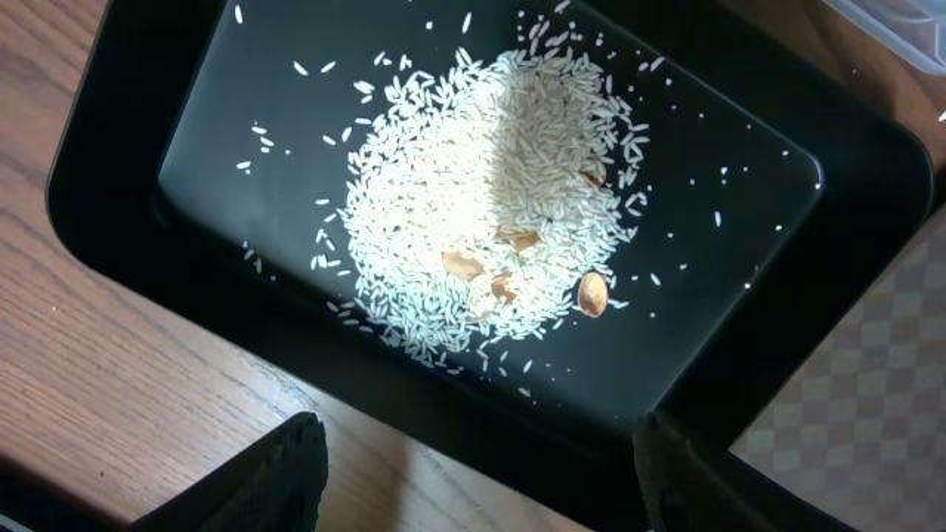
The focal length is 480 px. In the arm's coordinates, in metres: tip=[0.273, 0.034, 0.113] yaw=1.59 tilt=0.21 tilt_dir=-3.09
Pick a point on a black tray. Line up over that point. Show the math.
Black tray: pixel (152, 228)
Going straight down, the gripper lands at: (476, 279)
Gap right in the image: about -0.142 m
Gap up in the image: about 0.021 m
Image right, in the arm's axes = (cos(yaw), sin(yaw)) = (cos(1.59), sin(1.59)) = (-0.019, 1.000)
Image up, in the arm's axes = (-sin(yaw), cos(yaw)) = (-1.000, -0.019)
Move = gap right * image right + gap up * image up = -0.142 * (-0.019, 1.000) + 0.021 * (-1.000, -0.019) = (-0.018, -0.142) m
New position = tip + move = (0.273, 0.034) + (-0.018, -0.142) = (0.255, -0.108) m
Length of the move = sqrt((-0.018)^2 + (-0.142)^2) = 0.143 m
Lined up before moving (within 0.02 m)? 0.143 >= 0.02, so no
